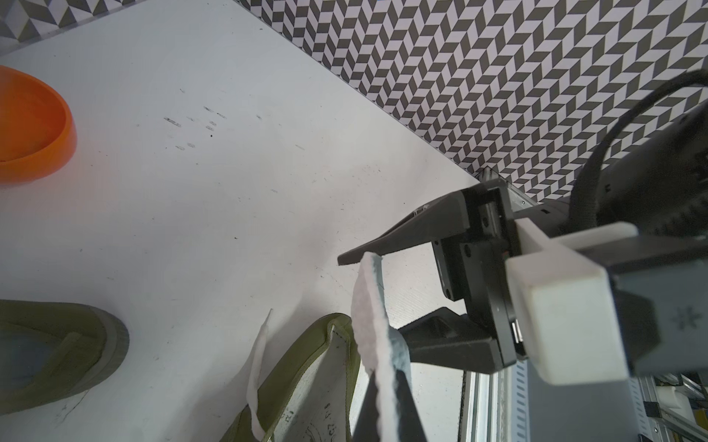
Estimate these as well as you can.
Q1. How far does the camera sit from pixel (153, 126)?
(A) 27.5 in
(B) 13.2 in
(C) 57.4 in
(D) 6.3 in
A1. (B)

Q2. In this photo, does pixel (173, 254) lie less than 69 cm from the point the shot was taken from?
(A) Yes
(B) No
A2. (A)

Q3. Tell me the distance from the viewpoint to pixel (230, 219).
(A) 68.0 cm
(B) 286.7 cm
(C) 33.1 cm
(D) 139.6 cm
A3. (C)

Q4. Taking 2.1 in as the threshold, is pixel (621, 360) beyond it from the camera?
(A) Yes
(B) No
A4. (A)

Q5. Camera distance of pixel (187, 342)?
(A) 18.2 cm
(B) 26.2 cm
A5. (B)

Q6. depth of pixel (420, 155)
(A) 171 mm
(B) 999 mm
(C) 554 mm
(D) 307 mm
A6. (C)

